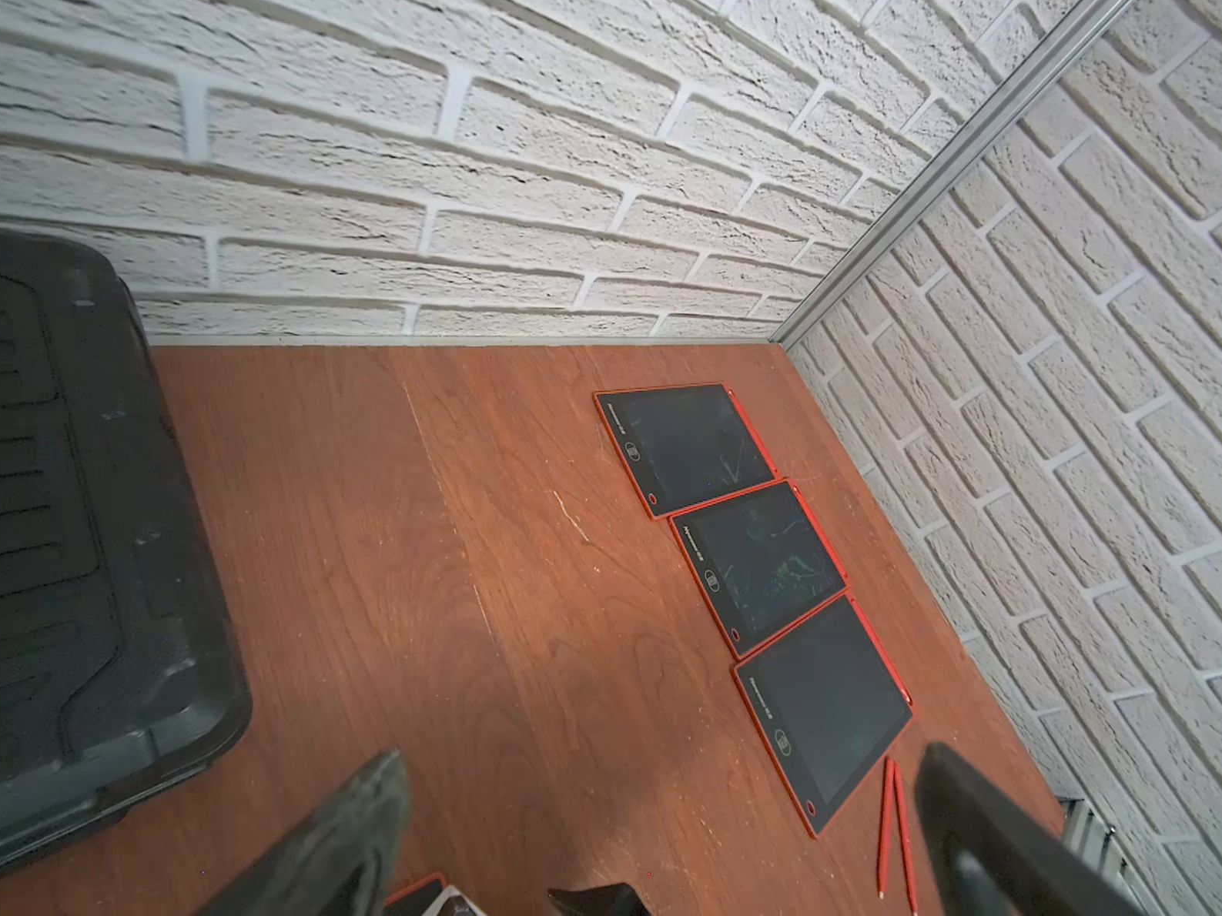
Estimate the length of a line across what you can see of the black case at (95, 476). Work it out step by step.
True span ≈ 27.3 cm
Endpoints: (95, 252), (95, 827)
Span in the image = 827 - 252 = 575 px
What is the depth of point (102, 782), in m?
0.201
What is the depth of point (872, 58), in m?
0.477
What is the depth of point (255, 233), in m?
0.348
